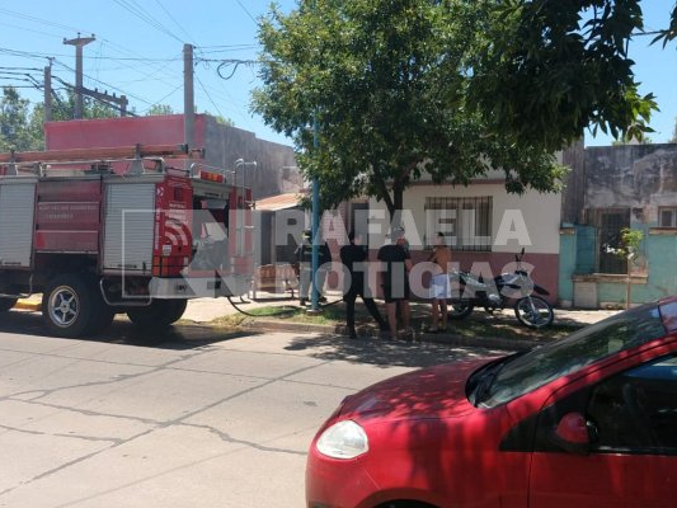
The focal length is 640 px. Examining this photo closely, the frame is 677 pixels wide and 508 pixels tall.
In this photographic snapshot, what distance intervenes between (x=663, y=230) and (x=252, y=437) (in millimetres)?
10494

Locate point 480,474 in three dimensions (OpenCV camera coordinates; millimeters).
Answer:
(588, 911, 2642)

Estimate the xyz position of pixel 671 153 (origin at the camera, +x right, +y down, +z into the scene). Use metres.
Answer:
(8.42, -2.56, 16.25)

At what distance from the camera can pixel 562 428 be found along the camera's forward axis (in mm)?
2588

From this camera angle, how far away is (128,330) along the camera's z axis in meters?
11.4

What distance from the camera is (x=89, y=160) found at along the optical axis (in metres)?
10.9

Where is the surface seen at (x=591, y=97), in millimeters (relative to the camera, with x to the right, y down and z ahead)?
(2185, -1356, 5541)

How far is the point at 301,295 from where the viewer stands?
45.8 feet

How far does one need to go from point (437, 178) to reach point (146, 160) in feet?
16.4

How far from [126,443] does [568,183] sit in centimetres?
1311

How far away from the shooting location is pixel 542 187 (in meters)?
12.0

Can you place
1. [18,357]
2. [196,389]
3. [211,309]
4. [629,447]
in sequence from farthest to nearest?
[211,309] → [18,357] → [196,389] → [629,447]

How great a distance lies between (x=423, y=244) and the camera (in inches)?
587

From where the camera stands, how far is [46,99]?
82.4 ft

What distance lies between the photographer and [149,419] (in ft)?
19.6

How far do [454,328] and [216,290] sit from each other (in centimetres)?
419

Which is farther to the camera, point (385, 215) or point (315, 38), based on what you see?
point (385, 215)

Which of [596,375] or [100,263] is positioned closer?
[596,375]

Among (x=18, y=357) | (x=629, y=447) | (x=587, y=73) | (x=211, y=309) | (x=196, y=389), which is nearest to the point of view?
(x=629, y=447)

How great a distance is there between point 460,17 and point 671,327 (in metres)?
8.22

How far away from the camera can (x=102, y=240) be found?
1016cm

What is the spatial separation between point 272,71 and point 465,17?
524 cm

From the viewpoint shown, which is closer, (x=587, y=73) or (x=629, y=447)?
(x=629, y=447)
